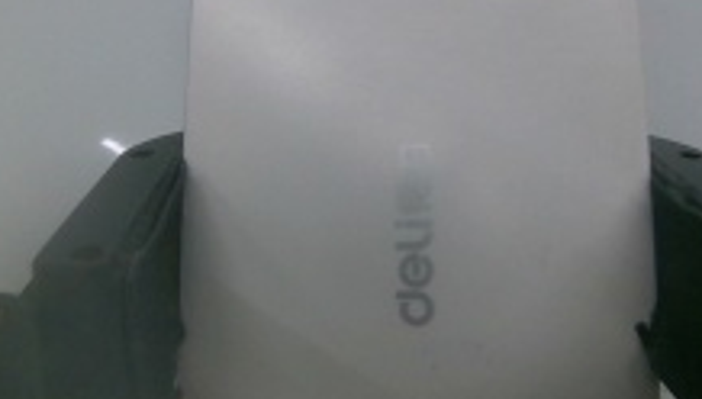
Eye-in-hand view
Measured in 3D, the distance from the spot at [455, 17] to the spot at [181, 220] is 4.4 cm.
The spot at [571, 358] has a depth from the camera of 8.8 cm.
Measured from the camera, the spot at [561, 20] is 9.2 cm away.
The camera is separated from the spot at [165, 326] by 8.3 cm.
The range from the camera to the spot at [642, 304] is 8.9 cm.
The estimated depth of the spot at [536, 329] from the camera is 8.8 cm.
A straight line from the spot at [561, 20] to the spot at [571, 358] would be 4.3 cm long.
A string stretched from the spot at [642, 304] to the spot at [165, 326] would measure 5.8 cm.
